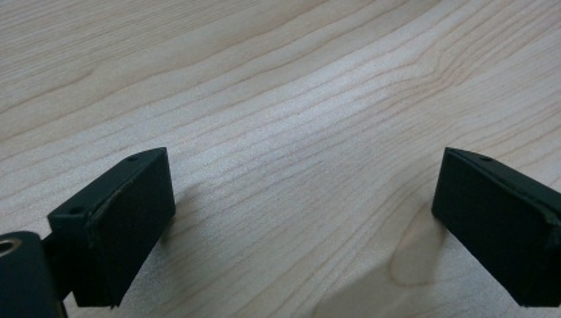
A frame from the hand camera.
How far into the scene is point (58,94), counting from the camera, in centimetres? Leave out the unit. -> 13.5
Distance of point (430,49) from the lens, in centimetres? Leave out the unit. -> 15.1
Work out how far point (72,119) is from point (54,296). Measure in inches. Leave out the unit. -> 4.2
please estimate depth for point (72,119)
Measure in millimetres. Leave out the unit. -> 130
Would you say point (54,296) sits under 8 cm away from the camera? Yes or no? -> yes
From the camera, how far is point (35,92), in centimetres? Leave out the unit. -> 13.6
